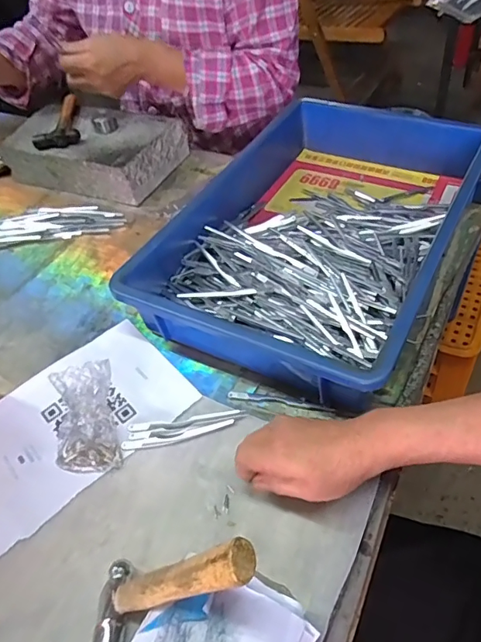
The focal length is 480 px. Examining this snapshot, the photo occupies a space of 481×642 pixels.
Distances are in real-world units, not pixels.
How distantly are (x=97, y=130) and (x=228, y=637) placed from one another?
66.8 cm

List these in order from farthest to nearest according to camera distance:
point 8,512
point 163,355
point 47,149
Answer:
1. point 47,149
2. point 163,355
3. point 8,512

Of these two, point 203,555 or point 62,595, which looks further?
point 62,595

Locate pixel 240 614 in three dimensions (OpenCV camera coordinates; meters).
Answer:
(0.001, 0.189, 0.305)

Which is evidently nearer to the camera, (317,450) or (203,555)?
(203,555)

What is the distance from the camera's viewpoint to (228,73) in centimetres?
72.8

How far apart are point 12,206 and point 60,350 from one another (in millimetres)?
296

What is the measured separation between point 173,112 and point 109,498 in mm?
657

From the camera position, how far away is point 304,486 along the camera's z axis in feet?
1.142

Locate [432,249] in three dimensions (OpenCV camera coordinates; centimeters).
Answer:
(22.7, -8.4, 55.1)

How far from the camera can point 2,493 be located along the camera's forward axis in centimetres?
43.4

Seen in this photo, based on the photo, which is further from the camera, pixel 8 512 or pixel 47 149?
pixel 47 149

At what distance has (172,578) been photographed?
29.8 centimetres

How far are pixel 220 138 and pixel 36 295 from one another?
443 mm

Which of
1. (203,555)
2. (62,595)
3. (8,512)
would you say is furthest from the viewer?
(8,512)

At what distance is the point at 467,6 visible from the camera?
1.067 meters

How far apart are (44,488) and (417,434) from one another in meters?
0.318

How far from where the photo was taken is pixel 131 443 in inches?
17.73

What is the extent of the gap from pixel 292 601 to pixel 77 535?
190mm

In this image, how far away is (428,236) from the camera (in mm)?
555

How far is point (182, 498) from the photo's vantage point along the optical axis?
41.0 cm

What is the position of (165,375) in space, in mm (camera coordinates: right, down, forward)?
(-73, 56, 495)

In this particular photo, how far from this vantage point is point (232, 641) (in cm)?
29.7
